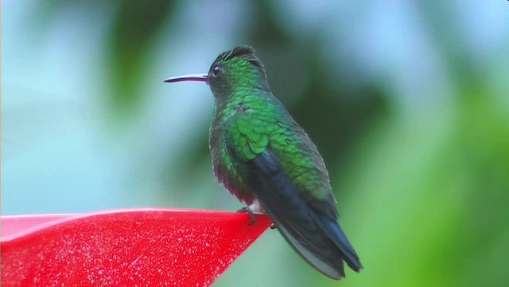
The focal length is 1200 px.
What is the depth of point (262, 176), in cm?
38.2
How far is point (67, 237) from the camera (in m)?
0.271
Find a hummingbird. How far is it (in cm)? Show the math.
Position in the image: (272, 162)
Edges: (215, 61), (340, 278)
Apparent span = √((340 − 215)² + (278 − 61)²) = 250 px
Physical span ≈ 8.3 cm
Distance = focal length × physical span / apparent span = 1200 × 8.3 / 250 = 39.8 cm
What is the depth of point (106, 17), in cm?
53.9
